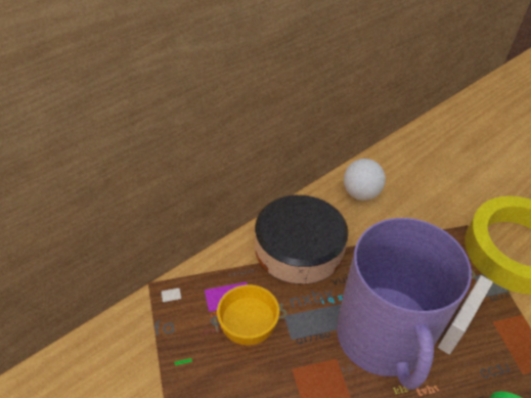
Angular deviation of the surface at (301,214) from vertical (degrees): 90 deg
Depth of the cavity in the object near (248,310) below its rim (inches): 0.5 inches
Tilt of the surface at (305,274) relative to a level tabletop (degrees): 90 deg
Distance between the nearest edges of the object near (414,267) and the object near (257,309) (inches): 2.0 inches
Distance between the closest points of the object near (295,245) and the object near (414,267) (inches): 1.1 inches
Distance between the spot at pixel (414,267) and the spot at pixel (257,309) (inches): 5.4 inches
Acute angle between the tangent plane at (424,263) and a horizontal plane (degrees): 90 deg
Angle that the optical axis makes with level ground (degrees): 47 deg
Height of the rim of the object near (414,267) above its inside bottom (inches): 3.6 inches
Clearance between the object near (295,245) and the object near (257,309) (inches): 0.9 inches
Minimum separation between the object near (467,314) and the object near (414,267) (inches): 0.2 inches
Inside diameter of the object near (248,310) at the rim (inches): 1.9 inches
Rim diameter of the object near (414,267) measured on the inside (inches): 3.2 inches
